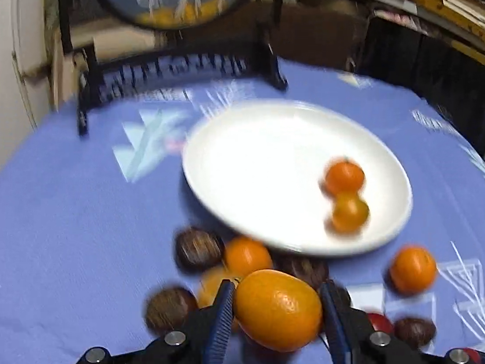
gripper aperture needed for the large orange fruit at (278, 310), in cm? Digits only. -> 3.9
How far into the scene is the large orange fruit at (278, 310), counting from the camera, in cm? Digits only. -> 10.2
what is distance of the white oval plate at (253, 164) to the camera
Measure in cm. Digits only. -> 30.4
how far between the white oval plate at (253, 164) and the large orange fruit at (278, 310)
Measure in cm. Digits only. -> 22.7
